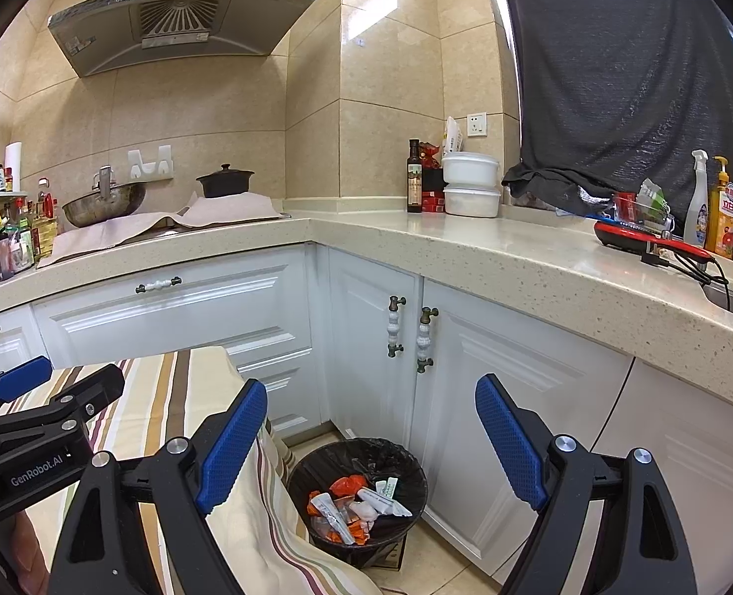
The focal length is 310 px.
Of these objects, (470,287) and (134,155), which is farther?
(134,155)

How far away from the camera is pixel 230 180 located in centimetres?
83.3

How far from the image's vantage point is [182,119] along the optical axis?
896 mm

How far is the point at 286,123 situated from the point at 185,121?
1.448 feet

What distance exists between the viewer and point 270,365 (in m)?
0.825

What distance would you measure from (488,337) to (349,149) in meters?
0.700

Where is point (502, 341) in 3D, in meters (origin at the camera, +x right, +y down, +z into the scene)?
(0.181, 0.058, 0.375)

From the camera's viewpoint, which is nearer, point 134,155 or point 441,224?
point 441,224

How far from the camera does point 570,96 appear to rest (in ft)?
2.121

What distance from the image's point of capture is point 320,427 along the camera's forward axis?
3.294ft

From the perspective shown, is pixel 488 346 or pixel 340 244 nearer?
pixel 488 346

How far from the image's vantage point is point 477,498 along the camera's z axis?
17.89 inches

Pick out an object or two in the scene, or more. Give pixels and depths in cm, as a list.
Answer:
- black plastic bag (361, 458): 61.7 cm
- white cabinet doors (374, 346): 65.2 cm

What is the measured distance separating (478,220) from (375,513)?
27.95 inches

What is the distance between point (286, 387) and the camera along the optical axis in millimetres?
875

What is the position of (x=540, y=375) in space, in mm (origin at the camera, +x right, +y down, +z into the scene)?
(218, 97, 328)

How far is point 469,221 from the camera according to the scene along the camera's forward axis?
689mm

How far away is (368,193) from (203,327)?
0.618m
